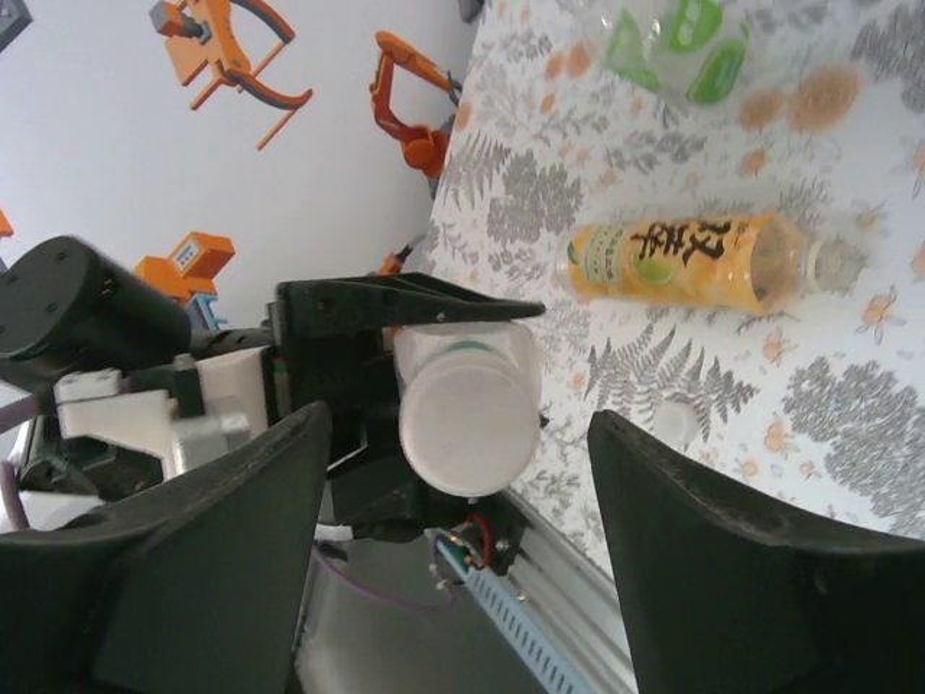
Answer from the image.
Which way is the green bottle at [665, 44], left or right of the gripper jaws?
For the green bottle at [665, 44], it's right.
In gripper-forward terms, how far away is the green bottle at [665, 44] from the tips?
Approx. 11.5 inches.
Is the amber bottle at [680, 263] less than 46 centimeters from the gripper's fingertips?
Yes.
